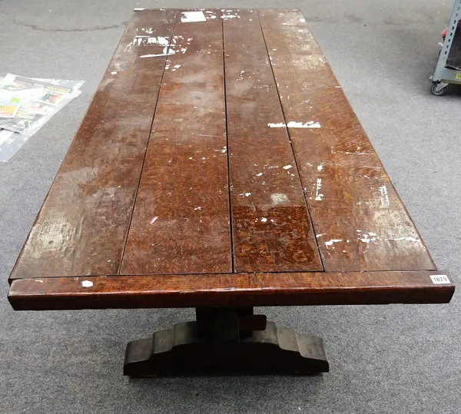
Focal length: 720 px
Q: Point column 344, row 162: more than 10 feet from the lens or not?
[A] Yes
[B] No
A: B
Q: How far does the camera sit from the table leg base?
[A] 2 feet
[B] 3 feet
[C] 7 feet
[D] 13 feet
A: C
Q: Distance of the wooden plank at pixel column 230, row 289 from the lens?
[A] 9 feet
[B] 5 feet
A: B
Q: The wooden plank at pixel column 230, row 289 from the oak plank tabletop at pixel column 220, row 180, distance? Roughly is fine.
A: 1 foot.
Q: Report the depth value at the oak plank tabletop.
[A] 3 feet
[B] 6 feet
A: B
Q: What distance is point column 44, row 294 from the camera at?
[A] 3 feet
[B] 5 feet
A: B
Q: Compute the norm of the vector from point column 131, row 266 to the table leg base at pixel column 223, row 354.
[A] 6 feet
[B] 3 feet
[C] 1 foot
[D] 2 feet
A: D
